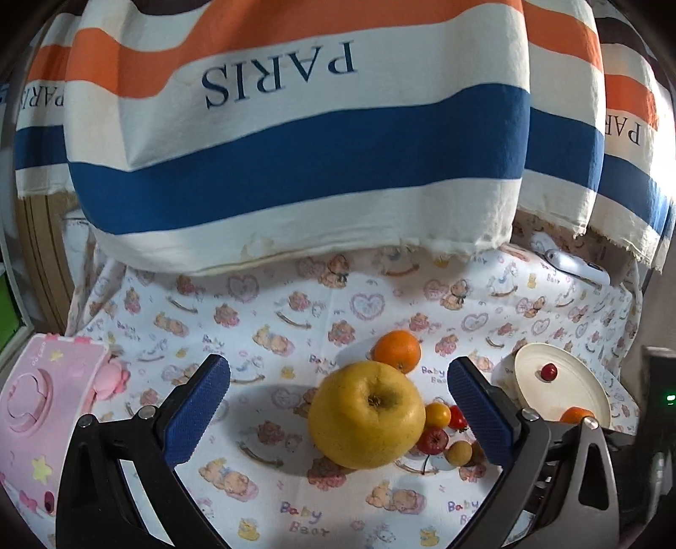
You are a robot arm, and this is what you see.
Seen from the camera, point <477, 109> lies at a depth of 11.7 cm.
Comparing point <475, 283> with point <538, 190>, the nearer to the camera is point <538, 190>.
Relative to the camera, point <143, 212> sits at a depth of 16.7 cm.
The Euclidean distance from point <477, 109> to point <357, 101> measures 8.5 cm.
